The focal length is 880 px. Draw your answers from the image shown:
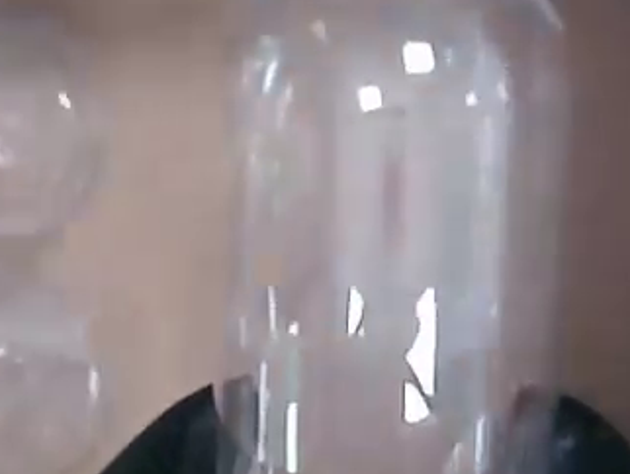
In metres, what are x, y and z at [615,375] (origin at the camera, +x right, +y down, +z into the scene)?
(0.055, 0.025, 0.156)

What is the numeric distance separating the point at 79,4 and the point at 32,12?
11mm

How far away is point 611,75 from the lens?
15.4cm

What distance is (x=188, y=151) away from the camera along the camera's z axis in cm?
18.2

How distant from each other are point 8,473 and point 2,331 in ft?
0.10

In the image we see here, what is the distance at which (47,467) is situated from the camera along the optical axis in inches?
7.24

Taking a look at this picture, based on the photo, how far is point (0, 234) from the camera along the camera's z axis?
0.19 m

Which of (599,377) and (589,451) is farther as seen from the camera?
(599,377)

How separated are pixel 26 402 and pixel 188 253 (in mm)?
45

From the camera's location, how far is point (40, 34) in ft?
0.62

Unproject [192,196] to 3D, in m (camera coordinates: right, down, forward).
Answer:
(-0.024, -0.008, 0.182)

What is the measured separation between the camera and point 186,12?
181mm

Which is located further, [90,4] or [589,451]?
[90,4]

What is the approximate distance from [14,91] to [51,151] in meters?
0.01

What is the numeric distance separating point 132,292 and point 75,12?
5.7cm

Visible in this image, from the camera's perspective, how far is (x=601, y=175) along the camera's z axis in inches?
6.13

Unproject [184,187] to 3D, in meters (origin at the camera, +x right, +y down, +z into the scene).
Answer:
(-0.026, -0.010, 0.182)

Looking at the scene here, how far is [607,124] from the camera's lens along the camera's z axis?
0.15m

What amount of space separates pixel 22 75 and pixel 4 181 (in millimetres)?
22

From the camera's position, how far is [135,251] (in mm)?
186
